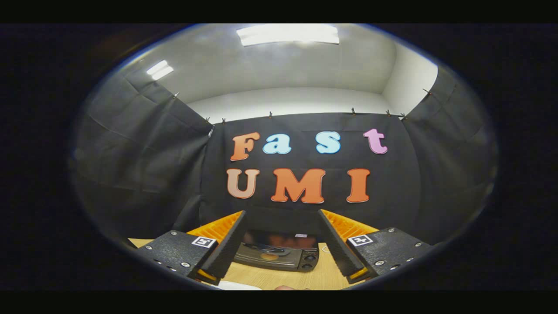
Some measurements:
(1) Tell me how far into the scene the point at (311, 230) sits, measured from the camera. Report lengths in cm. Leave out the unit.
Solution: 84.6
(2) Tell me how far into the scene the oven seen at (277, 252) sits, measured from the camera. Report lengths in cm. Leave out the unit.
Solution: 39.8
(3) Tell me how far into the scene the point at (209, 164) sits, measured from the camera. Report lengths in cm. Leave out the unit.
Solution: 114.8
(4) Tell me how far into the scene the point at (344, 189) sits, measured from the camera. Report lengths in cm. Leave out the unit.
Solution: 91.4
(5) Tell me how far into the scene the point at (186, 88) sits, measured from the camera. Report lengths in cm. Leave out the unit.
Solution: 207.0
